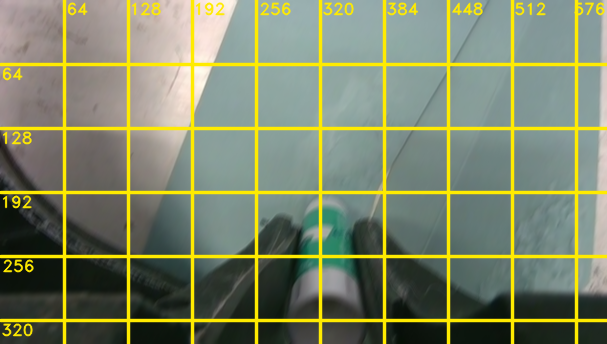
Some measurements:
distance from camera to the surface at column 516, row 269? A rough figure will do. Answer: The camera is separated from the surface at column 516, row 269 by 17 centimeters.
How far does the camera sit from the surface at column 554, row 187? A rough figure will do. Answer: The surface at column 554, row 187 sits 16 centimeters from the camera.
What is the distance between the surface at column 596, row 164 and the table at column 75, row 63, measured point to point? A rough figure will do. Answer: Measured point to point, the surface at column 596, row 164 and the table at column 75, row 63 are 22 centimeters apart.
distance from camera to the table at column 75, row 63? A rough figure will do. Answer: Relative to the camera, the table at column 75, row 63 sits at a depth of 18 centimeters.
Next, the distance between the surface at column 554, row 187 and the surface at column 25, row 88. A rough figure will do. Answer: Straight-line distance, the surface at column 554, row 187 to the surface at column 25, row 88: 23 centimeters.
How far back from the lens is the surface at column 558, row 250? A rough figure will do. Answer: The depth at the surface at column 558, row 250 is 17 centimeters.
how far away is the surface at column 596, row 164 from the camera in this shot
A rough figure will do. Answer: Along the camera's viewing axis, the surface at column 596, row 164 is 16 centimeters out.
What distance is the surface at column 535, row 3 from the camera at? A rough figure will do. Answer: The surface at column 535, row 3 lies at roughly 16 centimeters from the camera.
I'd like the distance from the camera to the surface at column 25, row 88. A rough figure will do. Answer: The photo places the surface at column 25, row 88 at a depth of 18 centimeters.
